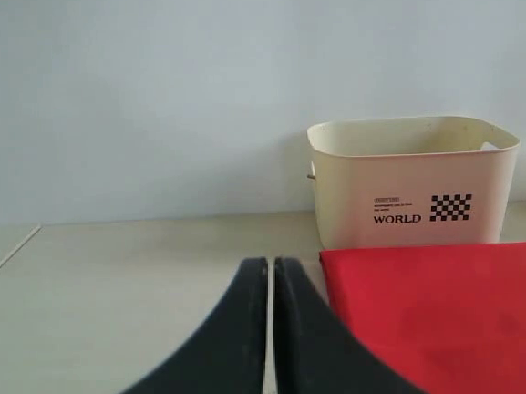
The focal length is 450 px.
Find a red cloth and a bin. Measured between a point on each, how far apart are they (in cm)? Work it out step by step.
Red cloth: pixel (464, 318), depth ≈ 43.1 cm
Bin: pixel (403, 181), depth ≈ 52.8 cm
Gap in the image plane ≈ 13.2 cm
Depth gap = 52.8 - 43.1 = 9.7 cm
Straight-line distance = √(gap in the image plane² + depth gap²) = √(13.2² + 9.7²) = 16.4 cm
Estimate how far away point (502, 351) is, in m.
0.391
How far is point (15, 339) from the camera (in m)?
0.470
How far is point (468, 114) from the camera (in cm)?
67.1
